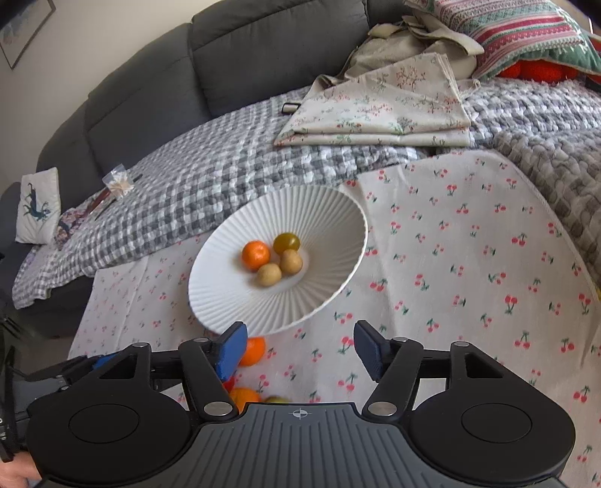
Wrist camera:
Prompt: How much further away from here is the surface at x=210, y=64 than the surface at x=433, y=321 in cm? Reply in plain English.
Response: The distance from the camera to the surface at x=210, y=64 exceeds that to the surface at x=433, y=321 by 49.0 cm.

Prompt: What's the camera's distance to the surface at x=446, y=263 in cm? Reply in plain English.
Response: From the look of it, the surface at x=446, y=263 is 25.0 cm from the camera.

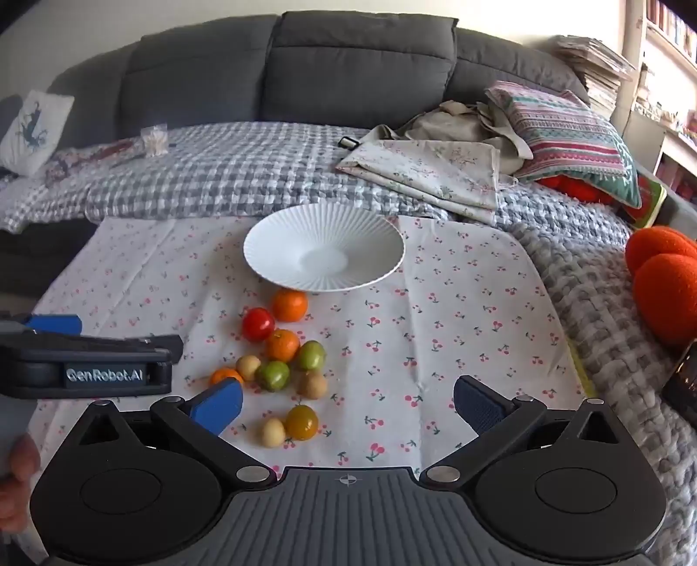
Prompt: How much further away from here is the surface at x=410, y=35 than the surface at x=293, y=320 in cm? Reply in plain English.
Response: The distance from the camera to the surface at x=410, y=35 exceeds that to the surface at x=293, y=320 by 37.9 cm.

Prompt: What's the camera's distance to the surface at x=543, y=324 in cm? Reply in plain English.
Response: From the look of it, the surface at x=543, y=324 is 36.2 cm from the camera.

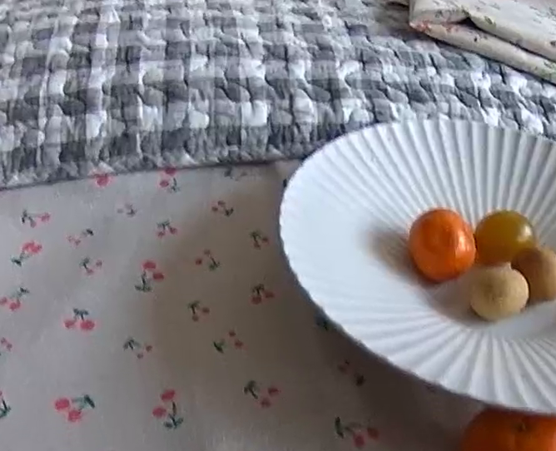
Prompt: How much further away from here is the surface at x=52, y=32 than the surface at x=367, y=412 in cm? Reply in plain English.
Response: The distance from the camera to the surface at x=52, y=32 exceeds that to the surface at x=367, y=412 by 15.9 cm.

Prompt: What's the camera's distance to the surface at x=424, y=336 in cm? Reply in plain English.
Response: From the look of it, the surface at x=424, y=336 is 24.4 cm from the camera.

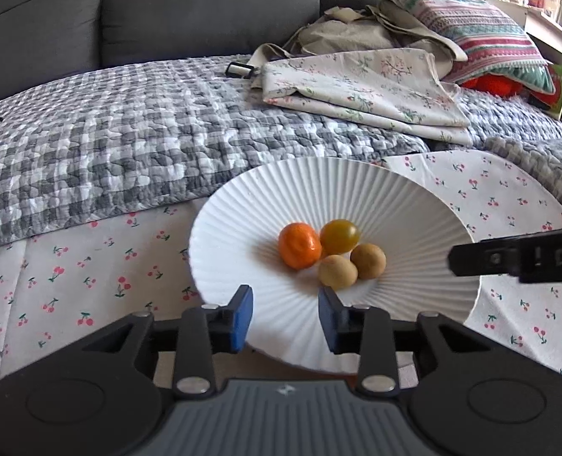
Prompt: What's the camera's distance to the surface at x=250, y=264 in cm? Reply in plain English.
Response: From the look of it, the surface at x=250, y=264 is 22.7 cm from the camera.

